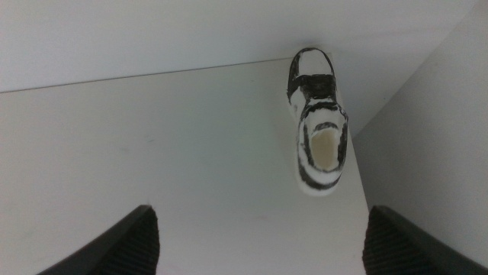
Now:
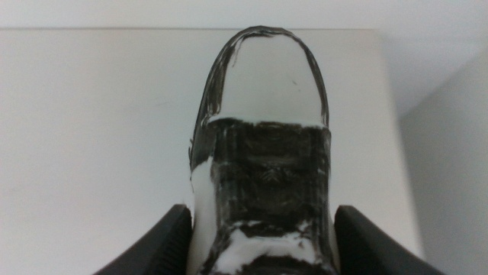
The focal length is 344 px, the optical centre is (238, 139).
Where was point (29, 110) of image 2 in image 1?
[40, 163]
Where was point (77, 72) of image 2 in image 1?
[76, 126]
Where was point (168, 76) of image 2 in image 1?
[152, 120]
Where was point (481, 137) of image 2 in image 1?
[434, 135]
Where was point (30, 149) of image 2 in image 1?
[44, 196]
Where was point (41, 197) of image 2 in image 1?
[58, 235]
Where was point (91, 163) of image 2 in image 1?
[96, 201]
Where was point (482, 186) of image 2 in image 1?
[440, 178]
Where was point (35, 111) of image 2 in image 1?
[45, 163]
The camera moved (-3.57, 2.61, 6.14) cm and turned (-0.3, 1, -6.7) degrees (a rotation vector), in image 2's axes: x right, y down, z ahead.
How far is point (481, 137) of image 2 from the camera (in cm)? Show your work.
Match in image 1: (434, 135)
Lens distortion: small
Without the rotation = (434, 135) rotated by (0.3, -1, 6.7) degrees = (425, 156)
Disparity in x = 425 − 481 = -56 px
Pixels from centre = 425 − 238 = 187 px
Depth = (focal length × move right − pixels from centre × move ahead) / disparity = (344 × (-3.57) − 187 × 6.14) / (-56) = (-1228.08 − 1148.18) / (-56) = -2376.26 / (-56) = 42.4 cm
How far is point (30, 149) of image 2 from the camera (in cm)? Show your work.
Match in image 1: (44, 196)
Lens distortion: small
Without the rotation = (44, 196) rotated by (0.3, -1, 6.7) degrees = (31, 171)
Disparity in y = 171 − 149 = 22 px
Pixels from centre = 171 − 139 = 32 px
Depth = (focal length × move down − pixels from centre × move ahead) / disparity = (344 × 2.61 − 32 × 6.14) / 22 = (897.84 − 196.48) / 22 = 701.36 / 22 = 31.9 cm
